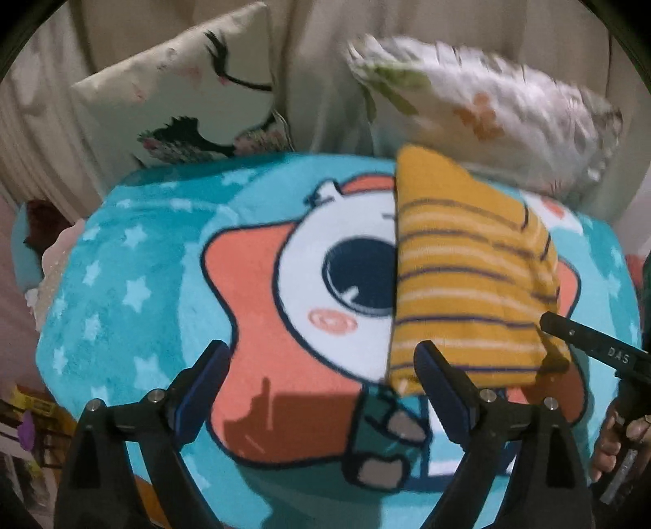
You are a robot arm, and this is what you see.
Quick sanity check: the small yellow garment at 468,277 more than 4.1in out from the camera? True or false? true
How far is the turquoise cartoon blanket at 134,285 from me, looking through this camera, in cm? About 27.3cm.
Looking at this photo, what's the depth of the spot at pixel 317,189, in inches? The depth is 12.9in.
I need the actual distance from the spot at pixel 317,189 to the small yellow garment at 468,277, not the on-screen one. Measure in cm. Around 22.6cm, point to point.
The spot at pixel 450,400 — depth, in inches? About 2.9in from the camera.
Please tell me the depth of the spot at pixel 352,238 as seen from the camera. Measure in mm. The spot at pixel 352,238 sits about 283mm away.
